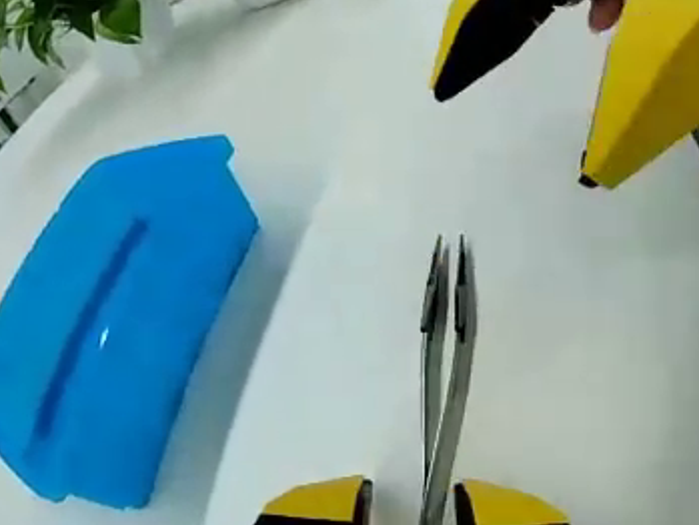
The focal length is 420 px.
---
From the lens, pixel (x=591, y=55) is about 24.3 cm away.
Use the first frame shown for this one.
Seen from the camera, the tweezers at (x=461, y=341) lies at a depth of 14.3 cm.
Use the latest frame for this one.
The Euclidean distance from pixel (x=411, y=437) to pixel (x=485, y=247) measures 8.4 cm.
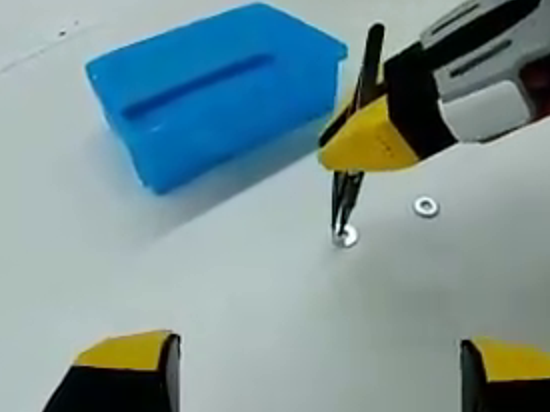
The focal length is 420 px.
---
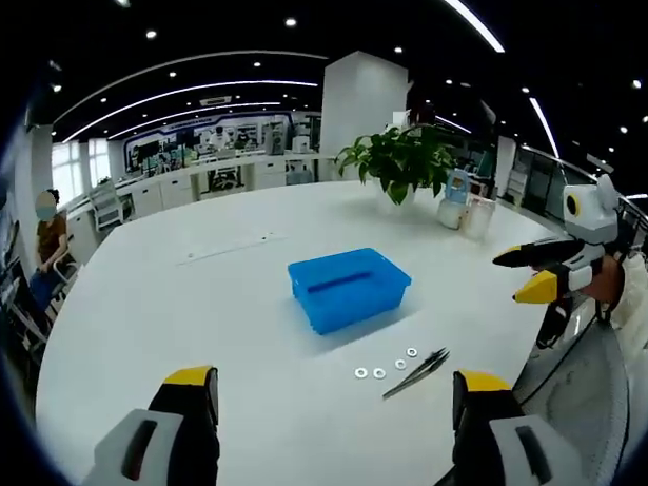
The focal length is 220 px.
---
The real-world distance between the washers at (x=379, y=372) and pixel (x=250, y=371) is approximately 16.4 cm.
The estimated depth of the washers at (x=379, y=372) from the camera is 23.7 cm.
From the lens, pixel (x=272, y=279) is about 40.8 cm away.
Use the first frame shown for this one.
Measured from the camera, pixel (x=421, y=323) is 15.2 cm away.
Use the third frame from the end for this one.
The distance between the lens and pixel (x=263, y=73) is 34.7 cm.
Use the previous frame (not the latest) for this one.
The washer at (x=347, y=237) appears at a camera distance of 24.0 cm.
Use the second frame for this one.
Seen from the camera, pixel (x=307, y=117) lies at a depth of 30.4 cm.
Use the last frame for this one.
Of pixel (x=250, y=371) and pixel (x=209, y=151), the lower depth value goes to pixel (x=250, y=371).
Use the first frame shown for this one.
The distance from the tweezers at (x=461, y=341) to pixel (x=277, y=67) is 30.8 cm.
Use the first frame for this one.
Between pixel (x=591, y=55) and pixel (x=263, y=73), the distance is 27.3 cm.
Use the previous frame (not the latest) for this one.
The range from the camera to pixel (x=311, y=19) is 43.0 cm.
